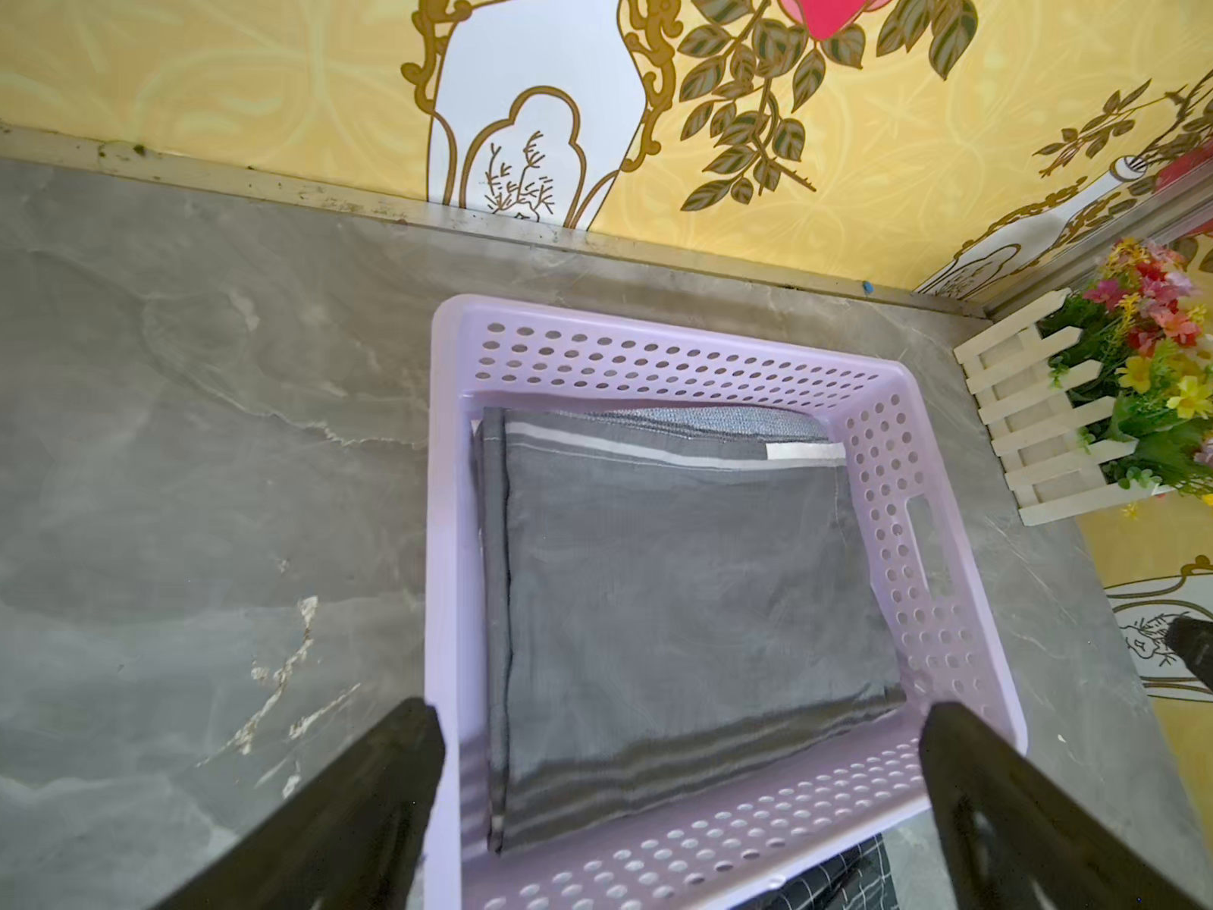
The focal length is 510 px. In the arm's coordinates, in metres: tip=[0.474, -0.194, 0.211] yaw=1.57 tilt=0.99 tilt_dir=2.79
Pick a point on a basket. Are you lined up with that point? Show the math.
Basket: pixel (722, 845)
Where the gripper would land if lowered vertically: (493, 708)
Gap right in the picture ≈ 0.103 m
Gap up in the picture ≈ -0.053 m
Picture right, in the arm's axes = (cos(yaw), sin(yaw)) = (cos(1.57), sin(1.57)) = (0.001, 1.000)
Picture up, in the arm's axes = (-sin(yaw), cos(yaw)) = (-1.000, 0.001)
Move = gap right × picture right + gap up × picture up = 0.103 × (0.001, 1.000) + (-0.053) × (-1.000, 0.001) = (0.053, 0.103) m
Goal = tip + move = (0.474, -0.194) + (0.053, 0.103) = (0.527, -0.091) m
Distance to move = √(0.053² + 0.103²) = 0.116 m
Lined up (within 0.02 m)? 0.116 ≥ 0.02, so no
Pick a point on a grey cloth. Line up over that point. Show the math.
Grey cloth: pixel (692, 639)
Where the gripper would land if lowered vertically: (493, 708)
Gap right in the picture ≈ 0.108 m
Gap up in the picture ≈ 0.033 m
Picture right, in the arm's axes = (cos(yaw), sin(yaw)) = (cos(1.57), sin(1.57)) = (0.001, 1.000)
Picture up, in the arm's axes = (-sin(yaw), cos(yaw)) = (-1.000, 0.001)
Move = gap right × picture right + gap up × picture up = 0.108 × (0.001, 1.000) + 0.033 × (-1.000, 0.001) = (-0.033, 0.108) m
Goal = tip + move = (0.474, -0.194) + (-0.033, 0.108) = (0.441, -0.086) m
Distance to move = √((-0.033)² + 0.108²) = 0.113 m
Lined up already (within 0.02 m)? 0.113 ≥ 0.02, so no
